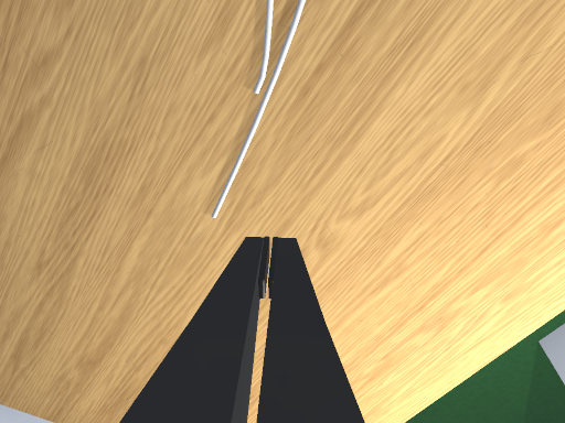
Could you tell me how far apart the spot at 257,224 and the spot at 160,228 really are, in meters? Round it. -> 0.09
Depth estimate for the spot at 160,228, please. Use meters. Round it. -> 0.41
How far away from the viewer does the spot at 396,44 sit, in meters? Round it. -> 0.32
